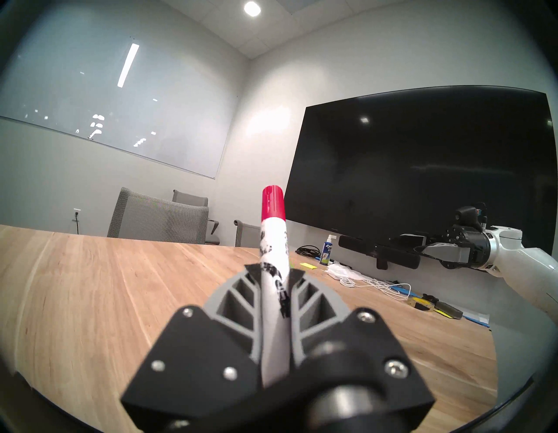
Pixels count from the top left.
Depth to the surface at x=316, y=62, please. 190.9 centimetres
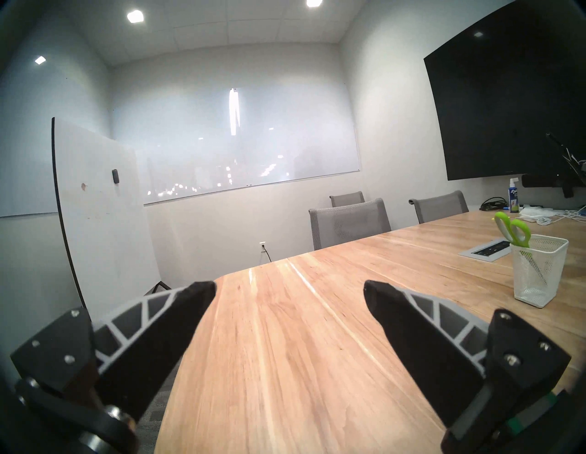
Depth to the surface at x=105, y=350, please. 5.8 centimetres
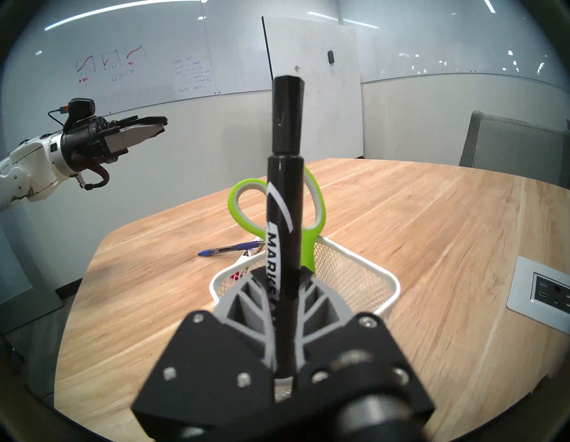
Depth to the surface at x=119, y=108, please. 140.1 centimetres
